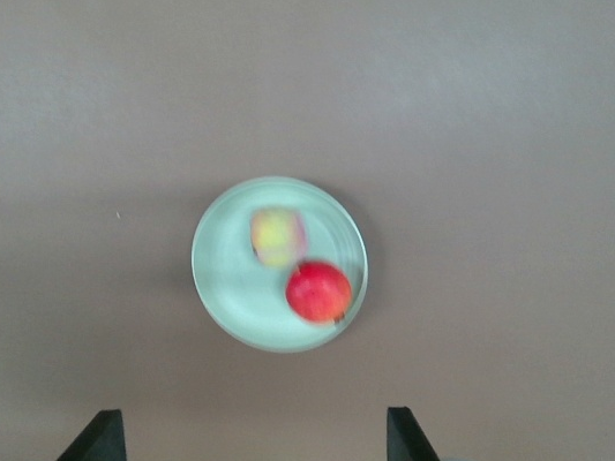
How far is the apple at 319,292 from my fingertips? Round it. 0.35 m
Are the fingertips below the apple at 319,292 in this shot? yes
